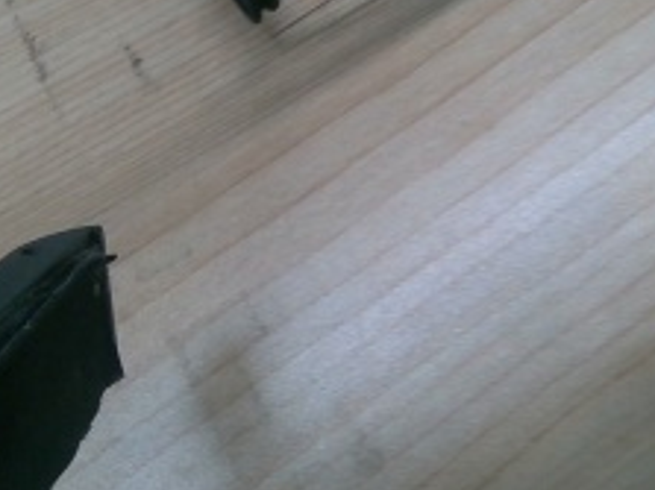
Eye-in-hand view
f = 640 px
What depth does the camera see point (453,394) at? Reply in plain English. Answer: Point (453,394) sits about 118 mm away.
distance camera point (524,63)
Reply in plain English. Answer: Around 136 mm.
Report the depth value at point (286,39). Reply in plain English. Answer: It's roughly 146 mm from the lens.
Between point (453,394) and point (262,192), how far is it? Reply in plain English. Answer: Somewhere around 56 mm.
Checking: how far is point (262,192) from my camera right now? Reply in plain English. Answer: Estimated at 135 mm.
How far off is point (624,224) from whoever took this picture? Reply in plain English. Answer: Depth: 123 mm.
